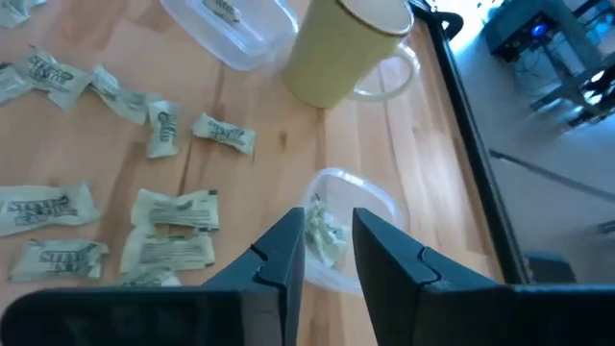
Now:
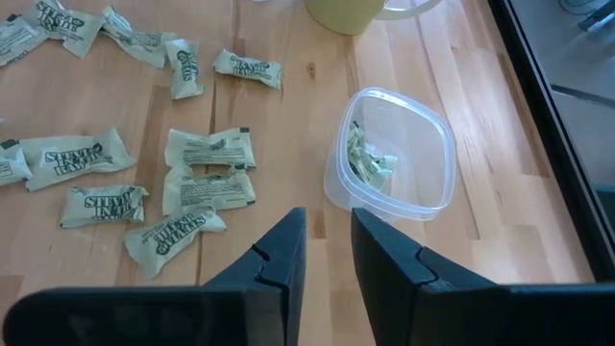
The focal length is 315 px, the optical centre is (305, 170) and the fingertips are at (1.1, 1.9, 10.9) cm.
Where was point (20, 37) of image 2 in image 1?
[7, 86]
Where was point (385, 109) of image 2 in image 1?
[345, 186]
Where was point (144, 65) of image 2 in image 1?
[125, 121]
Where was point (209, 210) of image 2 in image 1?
[166, 272]
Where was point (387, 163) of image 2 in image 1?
[343, 234]
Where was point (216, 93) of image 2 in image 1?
[190, 155]
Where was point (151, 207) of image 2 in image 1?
[109, 265]
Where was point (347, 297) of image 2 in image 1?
out of view
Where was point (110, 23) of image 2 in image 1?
[99, 80]
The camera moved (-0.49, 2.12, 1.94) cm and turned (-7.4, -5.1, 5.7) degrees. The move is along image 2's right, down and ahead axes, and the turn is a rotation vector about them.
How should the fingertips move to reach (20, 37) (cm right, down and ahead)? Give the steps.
Same point in image 1: (7, 86)
Lens distortion: small
Without the rotation = (7, 86) rotated by (7.4, 5.1, -5.7) degrees = (39, 77)
Disparity in y = 77 − 37 = 40 px
Pixels from centre = 77 − 170 = -93 px
Depth = (focal length × move down − pixels from centre × move ahead) / disparity = (315 × 2.12 − (-93) × 1.94) / 40 = (667.8 − (-180.42)) / 40 = 848.22 / 40 = 21.2 cm
Right of the camera ≈ -19.4 cm
Down from the camera ≈ -9.0 cm
Offset = (right, down, depth) − fingertips = (-19.4, -9.0, 21.2) − (1.1, 1.9, 10.9) = (-20.5, -10.9, 10.3) cm
Between the fingers? no
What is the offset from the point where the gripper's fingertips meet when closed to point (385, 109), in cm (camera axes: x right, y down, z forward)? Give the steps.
Same point in image 1: (345, 186)
Lens distortion: small
Without the rotation = (345, 186) rotated by (7.4, 5.1, -5.7) degrees = (373, 140)
Disparity in y = 140 − 109 = 31 px
Pixels from centre = 140 − 170 = -30 px
Depth = (focal length × move down − pixels from centre × move ahead) / disparity = (315 × 2.12 − (-30) × 1.94) / 31 = (667.8 − (-58.2)) / 31 = 726 / 31 = 23.4 cm
Right of the camera = (x − centre x) × depth / focal length = (385 − 305) × 23.4 / 315 = 5.9 cm
Down from the camera = (y − centre y) × depth / focal length = (109 − 170) × 23.4 / 315 = -4.5 cm
Offset = (right, down, depth) − fingertips = (5.9, -4.5, 23.4) − (1.1, 1.9, 10.9) = (4.8, -6.4, 12.5) cm
Between the fingers? no
